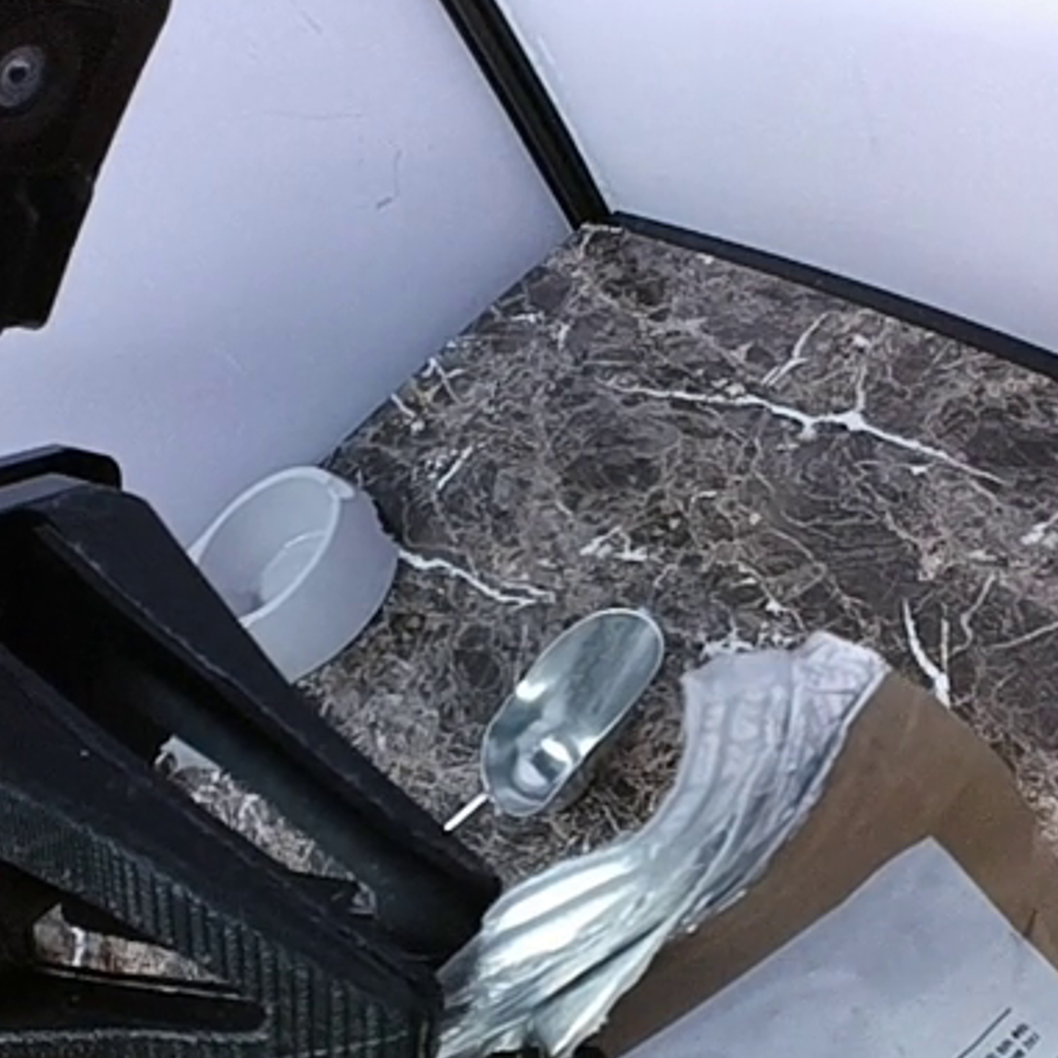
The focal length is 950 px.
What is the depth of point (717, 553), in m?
0.51
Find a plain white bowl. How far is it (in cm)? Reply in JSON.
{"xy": [267, 548], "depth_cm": 66.6}
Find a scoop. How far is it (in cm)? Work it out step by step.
Location: (576, 698)
Opposite edges: (501, 809), (631, 612)
Size in the image = sqrt((631 - 501)**2 + (809 - 612)**2) = 236 px
Physical size ~ 11.5 cm
Depth = focal length * physical size / size in the image = 950 * 11.5 / 236 = 46.3 cm
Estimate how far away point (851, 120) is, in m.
0.49
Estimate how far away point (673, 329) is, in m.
0.64
